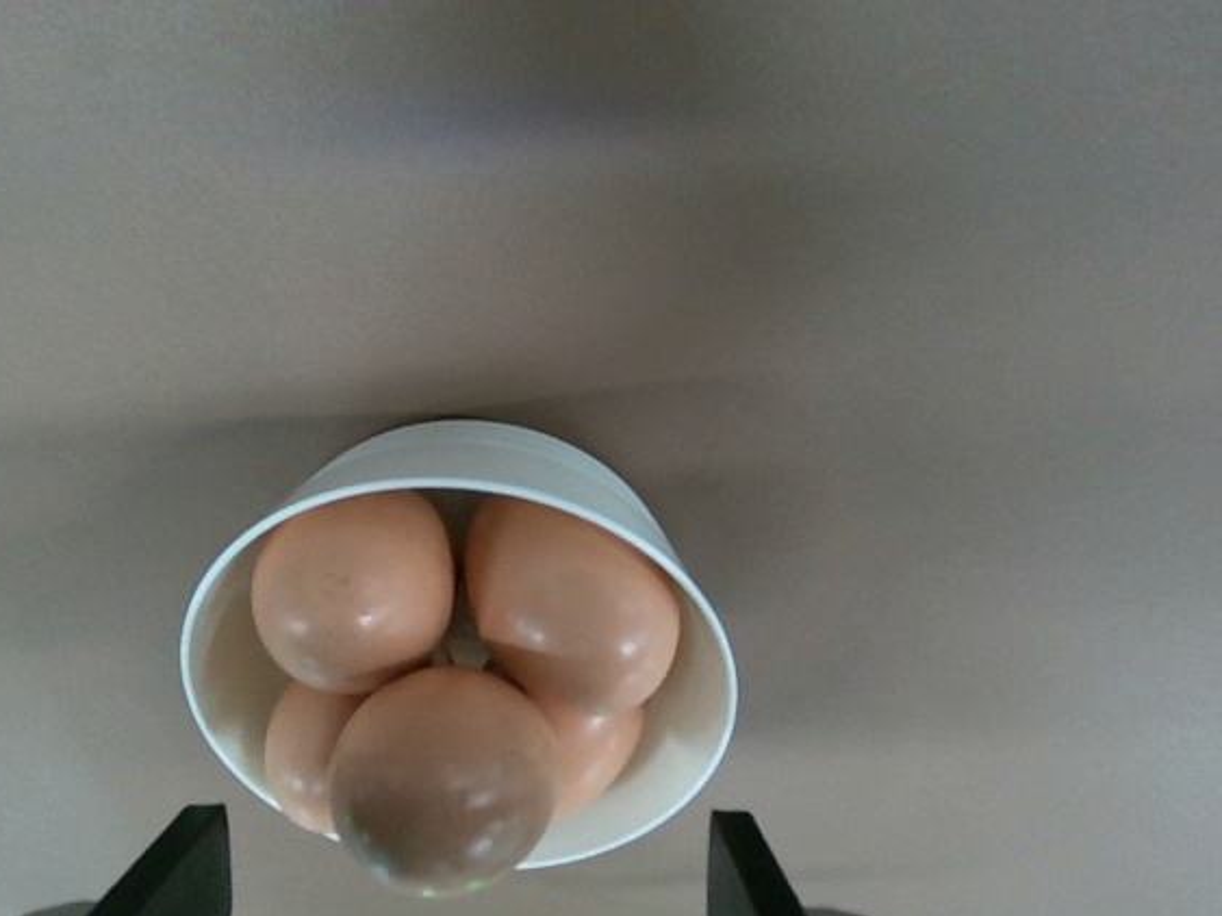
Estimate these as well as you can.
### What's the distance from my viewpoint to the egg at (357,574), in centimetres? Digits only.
16

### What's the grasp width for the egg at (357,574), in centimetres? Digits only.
4

